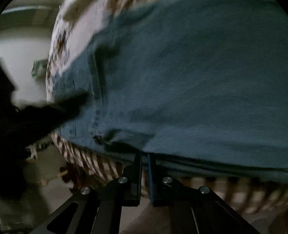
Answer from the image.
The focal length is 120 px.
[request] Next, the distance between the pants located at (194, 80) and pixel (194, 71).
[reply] 0.007 meters.
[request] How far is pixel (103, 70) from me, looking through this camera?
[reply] 0.140 meters.
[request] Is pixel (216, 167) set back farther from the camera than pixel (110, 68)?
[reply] No.
